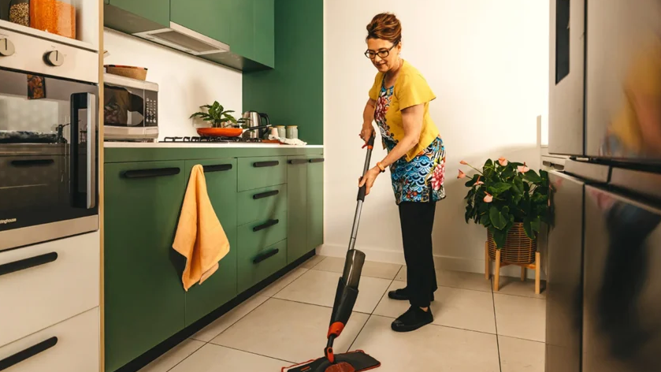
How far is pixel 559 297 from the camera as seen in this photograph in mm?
658

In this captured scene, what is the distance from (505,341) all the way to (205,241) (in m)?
1.43

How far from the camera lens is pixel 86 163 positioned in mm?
1377

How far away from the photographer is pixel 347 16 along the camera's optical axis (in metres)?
3.34

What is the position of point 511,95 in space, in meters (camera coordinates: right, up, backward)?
(1.20, 0.60, -2.90)

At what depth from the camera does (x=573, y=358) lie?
0.52 m

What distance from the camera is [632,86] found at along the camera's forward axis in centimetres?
30

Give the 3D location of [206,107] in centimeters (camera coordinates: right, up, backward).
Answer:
(-87, 55, -304)

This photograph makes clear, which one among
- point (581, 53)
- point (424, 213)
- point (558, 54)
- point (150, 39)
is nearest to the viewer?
point (581, 53)

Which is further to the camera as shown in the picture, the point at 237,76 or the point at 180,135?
the point at 237,76

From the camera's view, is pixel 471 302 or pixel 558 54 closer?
pixel 558 54

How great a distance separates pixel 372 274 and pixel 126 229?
6.04ft

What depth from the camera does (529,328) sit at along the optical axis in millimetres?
2105

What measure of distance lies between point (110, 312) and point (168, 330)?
0.33 metres

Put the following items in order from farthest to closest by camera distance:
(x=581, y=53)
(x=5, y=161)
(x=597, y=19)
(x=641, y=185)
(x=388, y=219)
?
(x=388, y=219) > (x=5, y=161) > (x=581, y=53) > (x=597, y=19) > (x=641, y=185)

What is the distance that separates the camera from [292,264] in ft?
10.3

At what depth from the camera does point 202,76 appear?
3037 mm

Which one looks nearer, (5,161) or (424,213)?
(5,161)

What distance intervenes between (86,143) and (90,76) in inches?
8.6

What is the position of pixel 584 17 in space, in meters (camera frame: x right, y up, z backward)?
(0.28, 0.19, -0.49)

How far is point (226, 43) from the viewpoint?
9.14 feet

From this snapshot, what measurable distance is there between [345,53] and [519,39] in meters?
1.22

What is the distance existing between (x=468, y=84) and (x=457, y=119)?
0.24m
